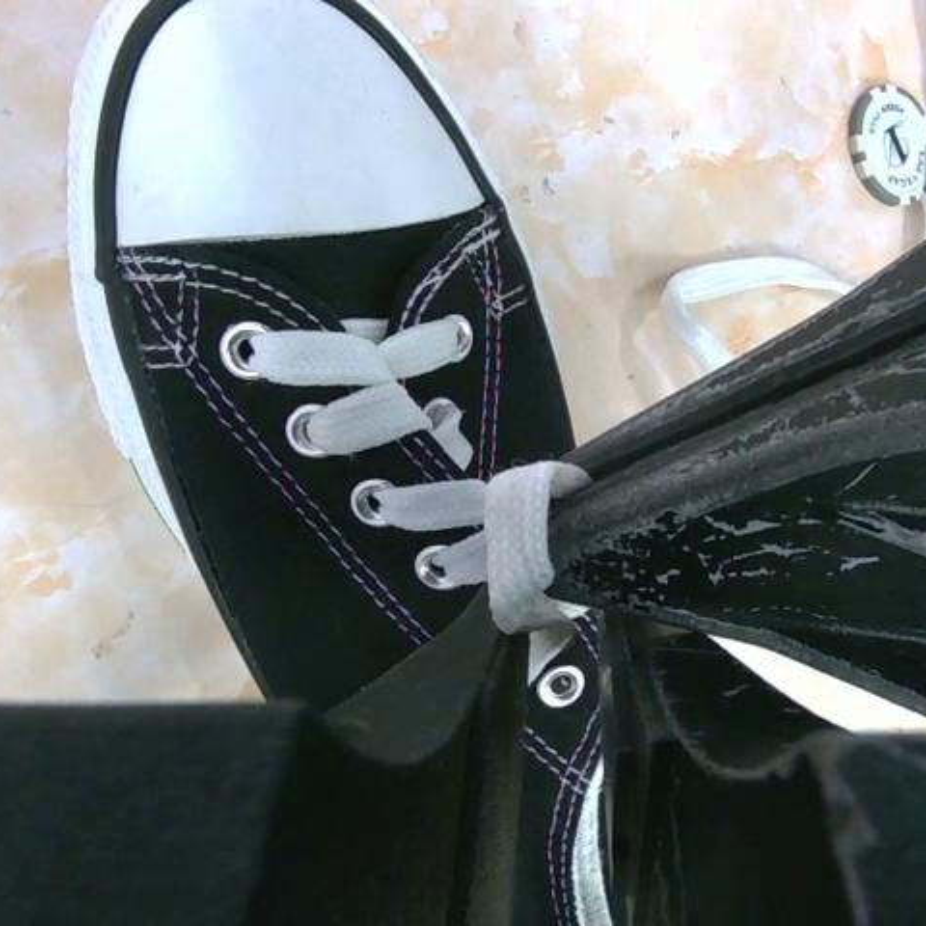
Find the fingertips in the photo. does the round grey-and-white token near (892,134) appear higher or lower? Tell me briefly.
In the photo, the round grey-and-white token near (892,134) appears higher than the fingertips.
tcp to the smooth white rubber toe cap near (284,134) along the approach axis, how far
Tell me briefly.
The smooth white rubber toe cap near (284,134) is 2.2 in ahead.
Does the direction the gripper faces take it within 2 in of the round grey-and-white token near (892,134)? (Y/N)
N.
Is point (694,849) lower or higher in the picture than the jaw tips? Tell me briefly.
Point (694,849) is lower in the picture.
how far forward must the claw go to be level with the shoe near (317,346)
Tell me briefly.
About 0.9 in, forward only.
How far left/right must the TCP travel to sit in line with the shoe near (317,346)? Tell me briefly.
It comes to 1.7 in left.
